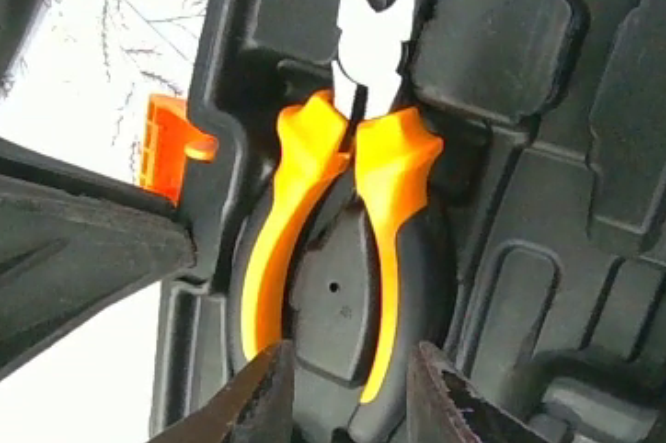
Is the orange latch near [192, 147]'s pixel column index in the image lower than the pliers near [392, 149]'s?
yes
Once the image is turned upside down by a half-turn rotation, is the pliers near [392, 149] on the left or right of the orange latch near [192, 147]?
left
